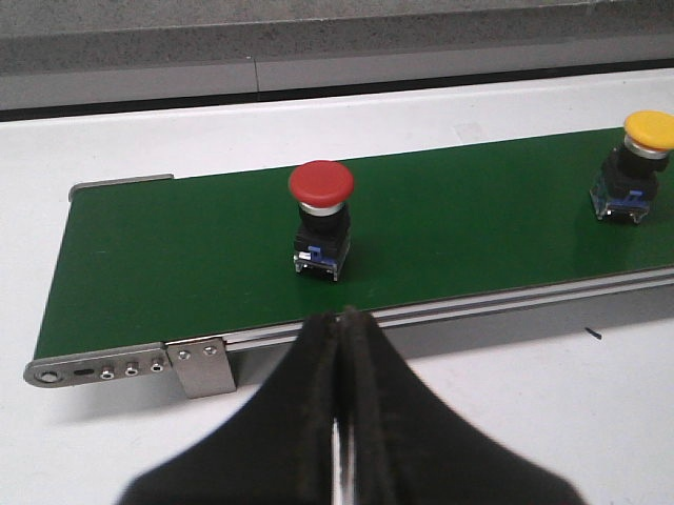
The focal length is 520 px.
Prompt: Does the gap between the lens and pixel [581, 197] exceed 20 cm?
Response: Yes

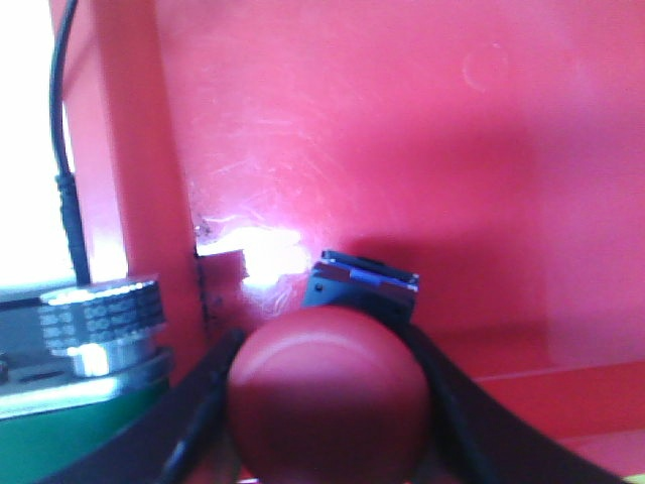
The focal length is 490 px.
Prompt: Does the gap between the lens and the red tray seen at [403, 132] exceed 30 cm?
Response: No

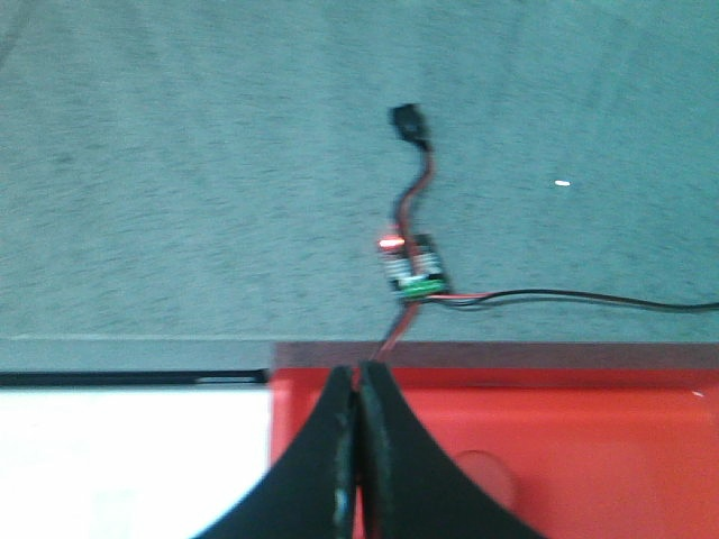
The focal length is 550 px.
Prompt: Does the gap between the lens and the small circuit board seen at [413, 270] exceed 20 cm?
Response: Yes

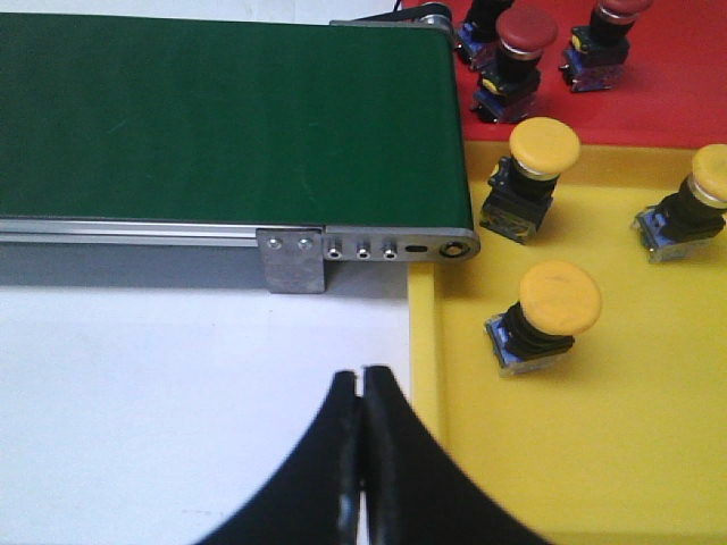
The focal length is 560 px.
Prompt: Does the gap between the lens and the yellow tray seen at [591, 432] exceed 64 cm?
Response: No

